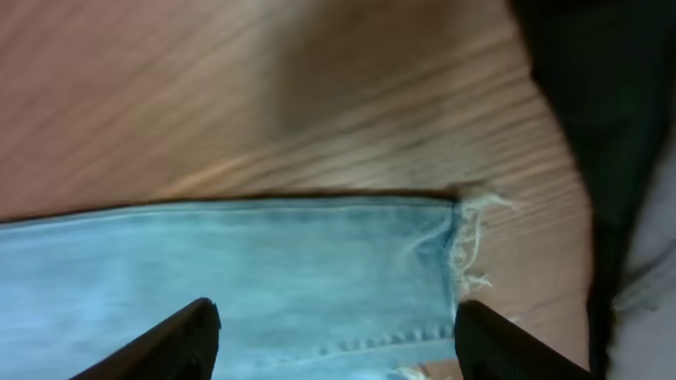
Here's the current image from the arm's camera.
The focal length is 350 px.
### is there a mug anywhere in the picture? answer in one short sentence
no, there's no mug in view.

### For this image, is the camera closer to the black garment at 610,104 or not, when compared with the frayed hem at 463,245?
yes

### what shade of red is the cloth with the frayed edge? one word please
blue

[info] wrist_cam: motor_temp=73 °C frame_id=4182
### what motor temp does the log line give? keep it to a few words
73 °C

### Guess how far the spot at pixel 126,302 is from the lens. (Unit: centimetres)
The camera is separated from the spot at pixel 126,302 by 23.4 centimetres.

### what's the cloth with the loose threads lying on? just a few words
a brown wooden surface

